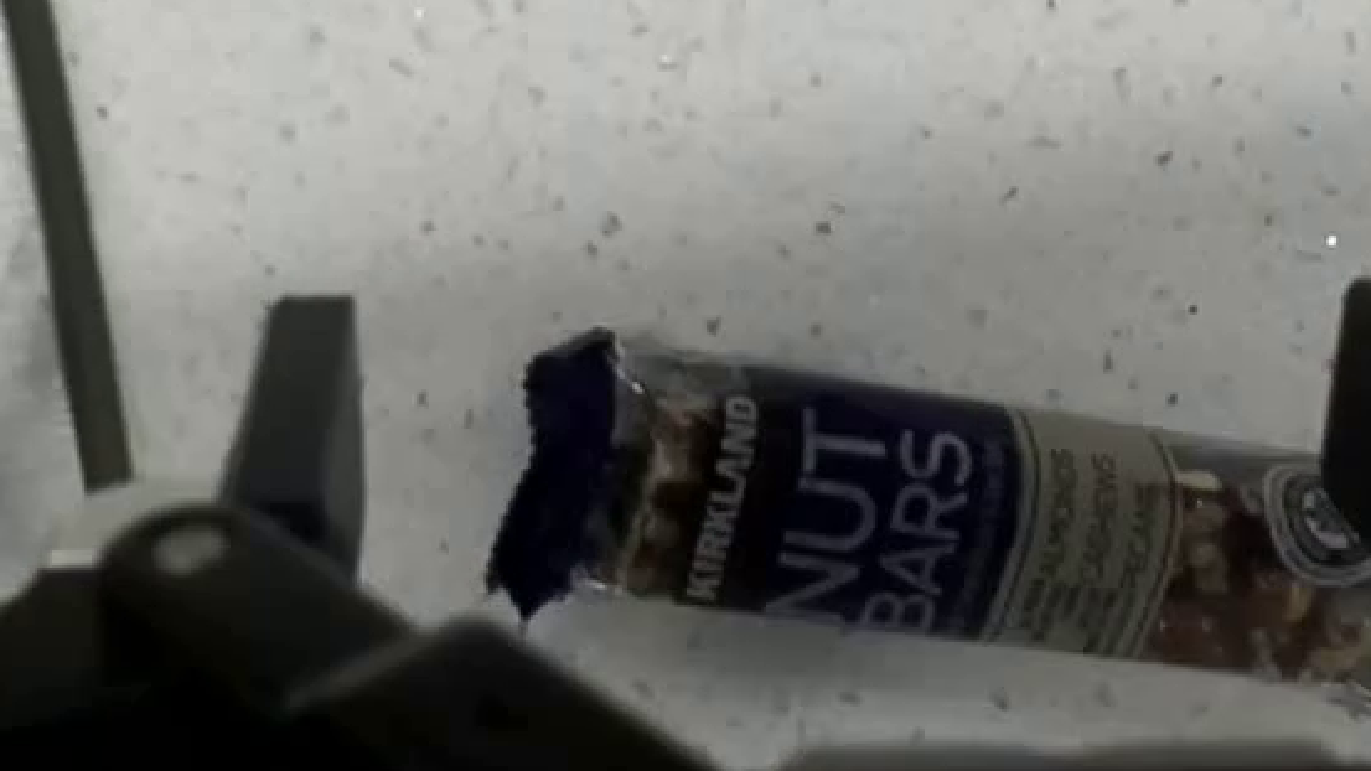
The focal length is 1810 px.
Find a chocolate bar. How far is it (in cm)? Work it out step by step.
Pixel: (737, 484)
Opposite edges: (1006, 640), (1037, 409)
Apparent size = sqrt((1037 - 1006)**2 + (640 - 409)**2) = 233 px
Actual size ~ 3.3 cm
Distance from the camera = focal length * actual size / apparent size = 1810 * 3.3 / 233 = 25.6 cm
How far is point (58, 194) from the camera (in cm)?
25.5
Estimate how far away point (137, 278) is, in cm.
26.0
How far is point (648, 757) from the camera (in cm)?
8.6
